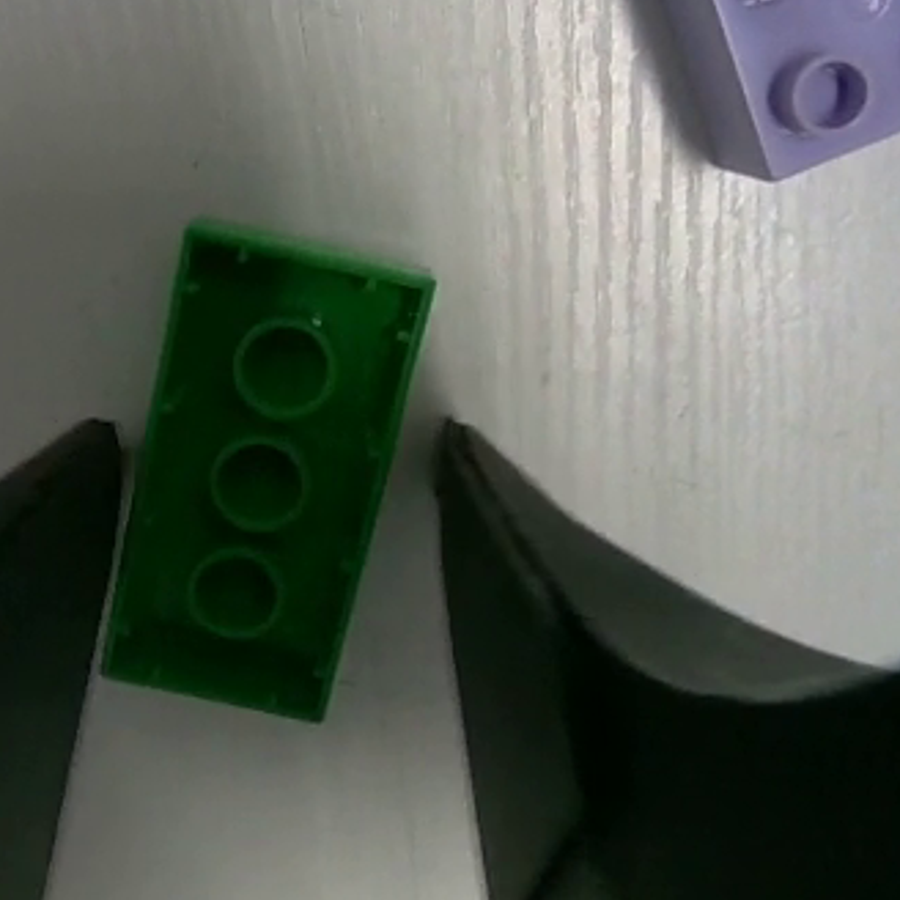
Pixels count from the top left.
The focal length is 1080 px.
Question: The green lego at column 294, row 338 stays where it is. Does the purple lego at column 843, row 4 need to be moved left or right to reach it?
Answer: left

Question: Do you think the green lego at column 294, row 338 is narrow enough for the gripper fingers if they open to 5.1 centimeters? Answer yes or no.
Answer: Yes

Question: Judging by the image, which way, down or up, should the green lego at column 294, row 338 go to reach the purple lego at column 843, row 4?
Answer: up

